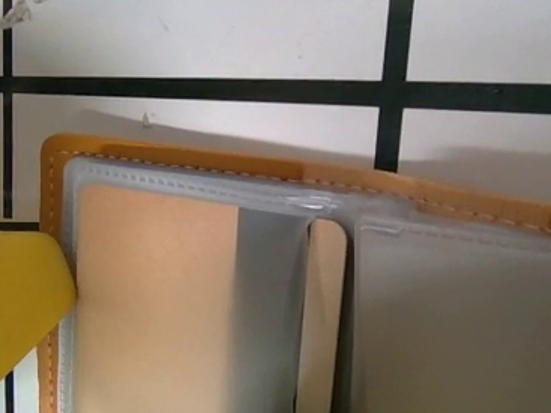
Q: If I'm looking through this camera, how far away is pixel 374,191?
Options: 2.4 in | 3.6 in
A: 3.6 in
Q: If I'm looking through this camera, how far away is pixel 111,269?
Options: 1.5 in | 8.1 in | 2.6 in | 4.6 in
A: 4.6 in
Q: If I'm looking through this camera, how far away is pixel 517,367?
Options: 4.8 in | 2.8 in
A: 2.8 in
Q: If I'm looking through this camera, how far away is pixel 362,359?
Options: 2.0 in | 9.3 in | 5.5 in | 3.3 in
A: 3.3 in
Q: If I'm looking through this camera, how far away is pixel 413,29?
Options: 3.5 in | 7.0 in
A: 3.5 in
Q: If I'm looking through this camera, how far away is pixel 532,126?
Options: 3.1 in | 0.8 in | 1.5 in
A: 3.1 in
